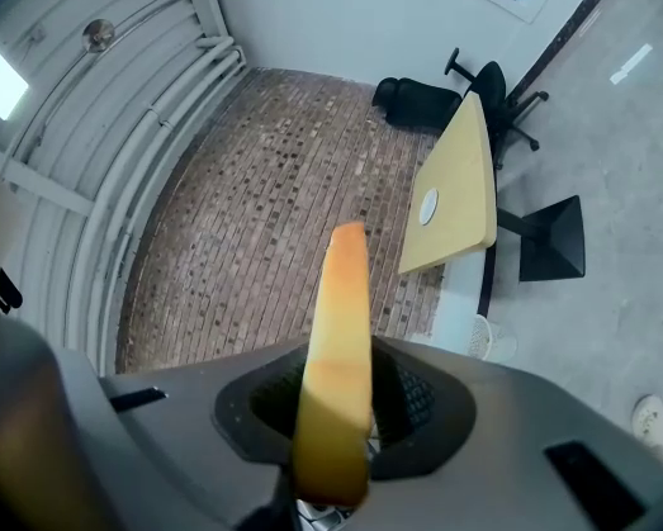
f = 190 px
1. In this picture, how far from the camera is the point at [257, 138]?
1.27 meters.
2. Between the point at [382, 162] and the point at [498, 230], what's the distance?
0.99 meters.
3. how far is the point at [257, 138] from the point at [279, 281] in real life
1.12 meters.
4. Looking at this photo, what's the depth of the point at [297, 169]?
1.23 meters.
5. From where this photo was taken, how far away is the point at [382, 162]?
1.23 meters.
6. Let me know the depth of the point at [498, 230].
1.07 meters.
7. Is the point at [378, 186] out past 2 meters from the camera? Write 1 for yes and 0 for no.
0
